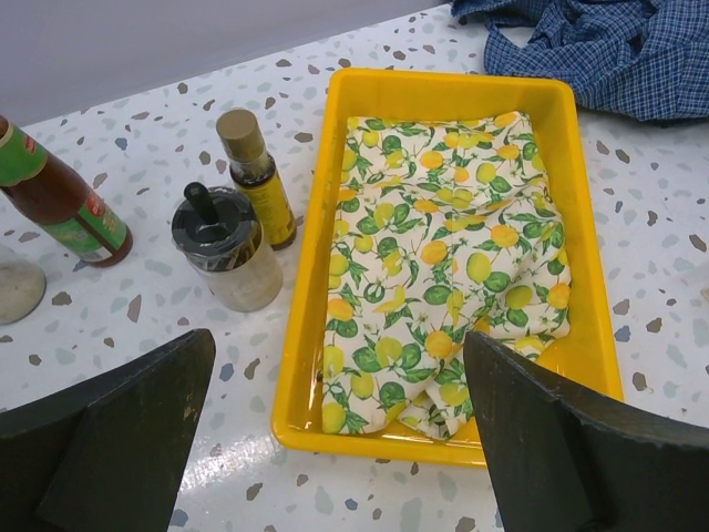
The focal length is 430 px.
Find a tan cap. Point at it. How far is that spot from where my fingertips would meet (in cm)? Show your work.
Where the fingertips would meet: pixel (337, 341), depth ~ 14.8 cm
Tan cap: pixel (237, 126), depth ~ 29.9 cm
Forward = object depth - fingertip depth = 29.9 - 14.8 = 15.1 cm
Right of the fingertips ~ -7.8 cm
Down from the fingertips ~ -12.3 cm
Total distance = sqrt(forward**2 + right**2 + down**2) = sqrt(15.1**2 + (-7.8)**2 + (-12.3)**2) = 21.0 cm
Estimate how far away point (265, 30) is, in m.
0.563
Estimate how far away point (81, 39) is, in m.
0.486
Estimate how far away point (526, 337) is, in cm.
37.3
